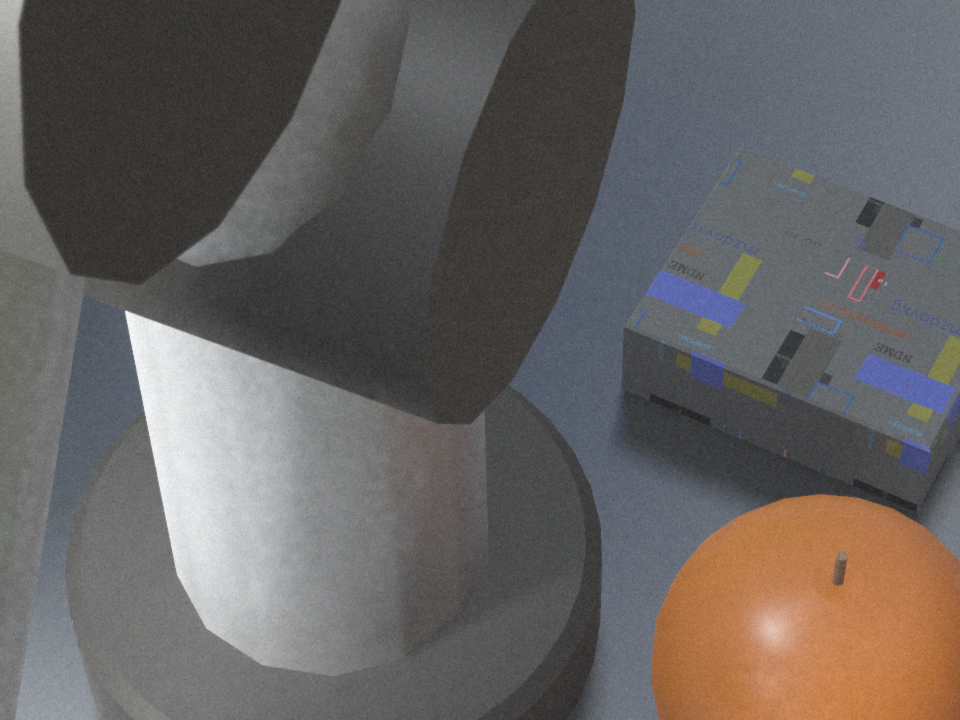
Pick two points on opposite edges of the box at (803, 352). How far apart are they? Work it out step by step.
Physical size ≈ 7.5 cm
Edge pixels: (764, 447), (869, 196)
Size in the image = √((869 − 764)² + (447 − 196)²) = 272 px
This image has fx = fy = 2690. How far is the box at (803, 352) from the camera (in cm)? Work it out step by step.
Depth = focal length × physical size ÷ size in the image = 2690 × 7.5 ÷ 272 = 74.2 cm
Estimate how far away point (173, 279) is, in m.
0.496
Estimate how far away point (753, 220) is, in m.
0.715
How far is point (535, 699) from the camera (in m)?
0.624
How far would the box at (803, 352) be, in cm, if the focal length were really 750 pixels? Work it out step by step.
Depth = focal length × physical size ÷ size in the image = 750 × 7.5 ÷ 272 = 20.7 cm
